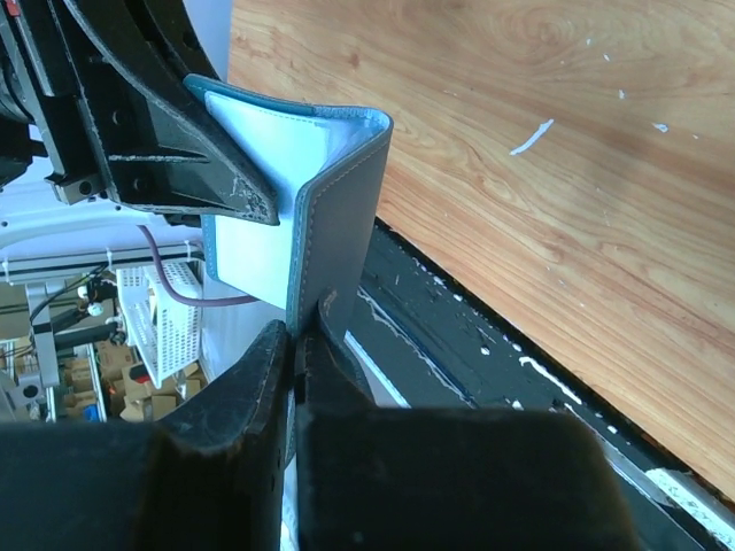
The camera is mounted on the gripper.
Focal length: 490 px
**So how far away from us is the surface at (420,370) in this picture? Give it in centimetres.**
roughly 40.8 cm

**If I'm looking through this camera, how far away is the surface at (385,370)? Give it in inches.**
roughly 17.7 in

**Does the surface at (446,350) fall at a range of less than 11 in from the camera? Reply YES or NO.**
NO

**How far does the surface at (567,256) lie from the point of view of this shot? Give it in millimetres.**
roughly 292 mm

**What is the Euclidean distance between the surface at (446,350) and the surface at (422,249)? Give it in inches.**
roughly 3.2 in

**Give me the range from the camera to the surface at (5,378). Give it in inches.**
roughly 31.1 in

